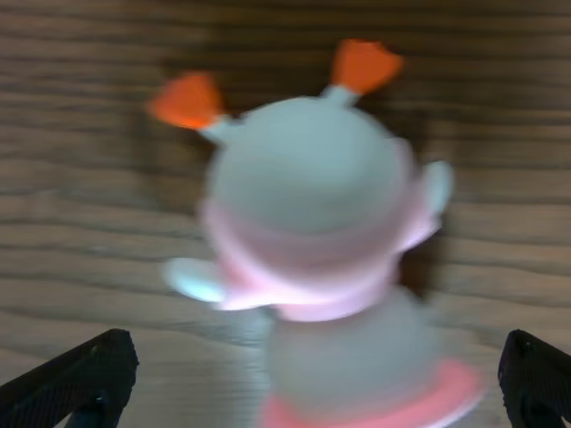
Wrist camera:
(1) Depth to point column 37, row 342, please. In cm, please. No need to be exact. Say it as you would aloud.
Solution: Sixteen centimetres.
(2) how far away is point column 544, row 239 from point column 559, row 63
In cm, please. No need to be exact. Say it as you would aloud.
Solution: Six centimetres.
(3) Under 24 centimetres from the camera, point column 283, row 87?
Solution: Yes.
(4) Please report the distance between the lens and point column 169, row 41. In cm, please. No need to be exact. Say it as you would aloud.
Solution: Eleven centimetres.
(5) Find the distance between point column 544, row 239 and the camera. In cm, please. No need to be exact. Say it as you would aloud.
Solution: Thirteen centimetres.
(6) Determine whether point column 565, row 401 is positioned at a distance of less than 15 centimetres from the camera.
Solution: Yes.
